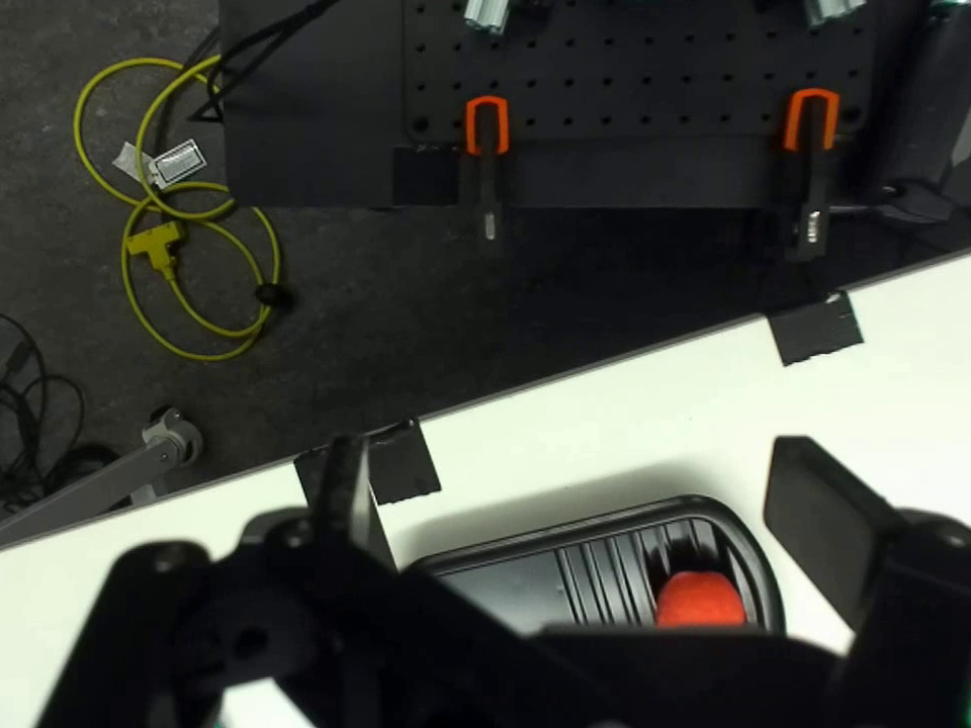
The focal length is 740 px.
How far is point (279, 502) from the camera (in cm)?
57.0
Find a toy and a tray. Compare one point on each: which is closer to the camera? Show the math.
Toy: pixel (700, 599), depth ≈ 47.0 cm
Tray: pixel (499, 584), depth ≈ 53.9 cm
Depths: 47.0 < 53.9
Answer: toy
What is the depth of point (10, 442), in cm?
158.8
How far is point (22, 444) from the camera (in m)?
1.584
